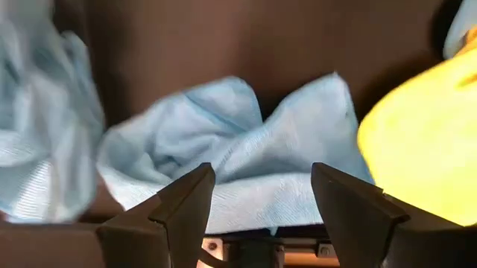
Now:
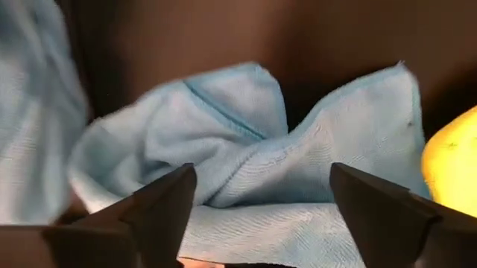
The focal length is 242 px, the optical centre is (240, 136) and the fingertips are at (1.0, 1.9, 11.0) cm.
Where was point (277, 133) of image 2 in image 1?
[255, 126]
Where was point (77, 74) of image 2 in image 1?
[97, 93]
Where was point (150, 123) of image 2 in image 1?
[158, 127]
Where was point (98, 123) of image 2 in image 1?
[114, 130]
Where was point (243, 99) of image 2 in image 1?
[229, 104]
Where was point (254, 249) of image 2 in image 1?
[245, 213]
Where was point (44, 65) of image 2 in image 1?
[78, 89]
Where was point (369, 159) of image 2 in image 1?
[322, 141]
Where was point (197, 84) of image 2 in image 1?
[194, 95]
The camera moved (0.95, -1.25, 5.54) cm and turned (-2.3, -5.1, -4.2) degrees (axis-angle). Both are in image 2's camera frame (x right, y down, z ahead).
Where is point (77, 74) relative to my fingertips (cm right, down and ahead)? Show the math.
Match in image 1: (97, 93)
Lens distortion: small
With the camera's turn undone = (97, 93) rotated by (2.3, 5.1, 4.2) degrees = (127, 76)
Disparity in x = 127 - 77 = 50 px
Pixels from centre = 127 - 240 = -113 px
Depth = (focal length * move right - pixels from centre * move ahead) / disparity = (242 * 0.95 - (-113) * 5.54) / 50 = (229.9 - (-626.02)) / 50 = 855.92 / 50 = 17.1 cm
Right of the camera: about -11.7 cm
Down from the camera: about -4.4 cm
From the fingertips = (right, down, depth) - fingertips = (-11.7, -4.4, 17.1) - (1.0, 1.9, 11.0) = (-12.7, -6.3, 6.1) cm
Is that point where the fingertips would close? no
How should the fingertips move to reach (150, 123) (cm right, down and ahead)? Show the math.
Match in image 1: (158, 127)
Lens distortion: small
With the camera's turn undone = (158, 127) rotated by (2.3, 5.1, 4.2) degrees = (182, 113)
Disparity in x = 182 - 150 = 32 px
Pixels from centre = 182 - 240 = -58 px
Depth = (focal length * move right - pixels from centre * move ahead) / disparity = (242 * 0.95 - (-58) * 5.54) / 32 = (229.9 - (-321.32)) / 32 = 551.22 / 32 = 17.2 cm
Right of the camera = (x - centre x) * depth / focal length = (150 - 240) * 17.2 / 242 = -6.4 cm
Down from the camera = (y - centre y) * depth / focal length = (123 - 136) * 17.2 / 242 = -0.9 cm
From the fingertips = (right, down, depth) - fingertips = (-6.4, -0.9, 17.2) - (1.0, 1.9, 11.0) = (-7.4, -2.8, 6.2) cm
Is that point where the fingertips would close? no
